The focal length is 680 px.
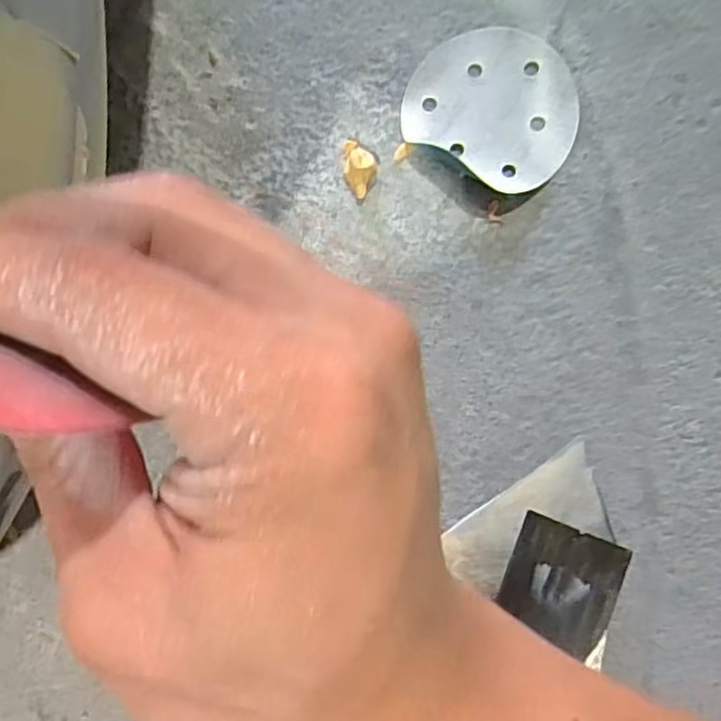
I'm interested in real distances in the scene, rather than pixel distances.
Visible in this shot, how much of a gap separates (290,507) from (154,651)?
0.118 ft

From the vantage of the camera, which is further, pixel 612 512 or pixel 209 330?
pixel 612 512

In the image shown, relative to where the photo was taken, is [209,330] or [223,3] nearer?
[209,330]

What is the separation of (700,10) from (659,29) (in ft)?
0.094

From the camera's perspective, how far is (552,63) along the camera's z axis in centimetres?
46.5

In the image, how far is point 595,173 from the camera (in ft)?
1.518

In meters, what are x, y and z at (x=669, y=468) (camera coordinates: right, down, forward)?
(0.207, 0.073, 0.455)

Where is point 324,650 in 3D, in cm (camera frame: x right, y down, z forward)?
(-0.6, 4.7, 11.0)

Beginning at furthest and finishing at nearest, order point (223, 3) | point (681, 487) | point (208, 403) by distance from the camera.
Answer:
point (223, 3)
point (681, 487)
point (208, 403)

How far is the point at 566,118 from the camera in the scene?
1.523 ft

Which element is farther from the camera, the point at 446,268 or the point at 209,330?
the point at 446,268

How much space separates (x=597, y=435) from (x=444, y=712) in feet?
1.163

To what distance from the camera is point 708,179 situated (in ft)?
1.484

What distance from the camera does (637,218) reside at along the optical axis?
0.458 m

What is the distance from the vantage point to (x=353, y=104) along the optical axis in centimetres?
48.5

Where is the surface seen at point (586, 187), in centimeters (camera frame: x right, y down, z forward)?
(15.5, -11.8, 46.3)

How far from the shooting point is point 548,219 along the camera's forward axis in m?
0.465

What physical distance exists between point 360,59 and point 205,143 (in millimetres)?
128

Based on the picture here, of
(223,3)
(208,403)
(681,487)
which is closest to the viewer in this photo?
(208,403)

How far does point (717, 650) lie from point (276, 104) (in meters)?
0.484

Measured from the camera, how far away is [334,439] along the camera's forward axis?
0.345 ft

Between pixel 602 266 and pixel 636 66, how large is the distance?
139 mm

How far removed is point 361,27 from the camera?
0.487m
